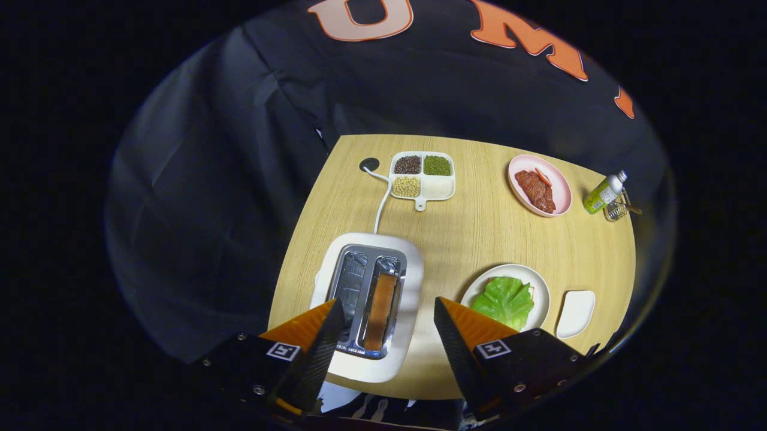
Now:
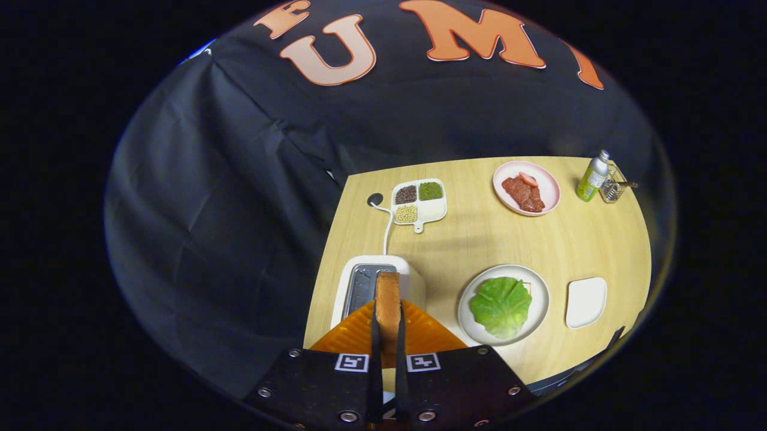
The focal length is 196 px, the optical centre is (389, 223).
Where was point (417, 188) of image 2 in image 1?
[422, 160]
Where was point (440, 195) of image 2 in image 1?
[448, 172]
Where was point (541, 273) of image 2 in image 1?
[544, 277]
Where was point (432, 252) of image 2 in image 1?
[432, 235]
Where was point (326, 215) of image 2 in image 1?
[307, 176]
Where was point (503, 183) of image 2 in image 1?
[517, 175]
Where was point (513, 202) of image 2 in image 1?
[526, 197]
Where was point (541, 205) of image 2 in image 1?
[552, 206]
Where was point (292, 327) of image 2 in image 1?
[256, 304]
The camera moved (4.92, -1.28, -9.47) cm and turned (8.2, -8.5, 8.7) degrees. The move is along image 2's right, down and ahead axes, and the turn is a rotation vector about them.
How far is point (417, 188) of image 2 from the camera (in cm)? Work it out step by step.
Same point in image 1: (422, 160)
Lens distortion: too large to triangulate
Depth by eye ≈ 58.9 cm
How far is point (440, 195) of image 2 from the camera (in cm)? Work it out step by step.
Same point in image 1: (448, 172)
Lens distortion: too large to triangulate
Depth by eye ≈ 54.7 cm
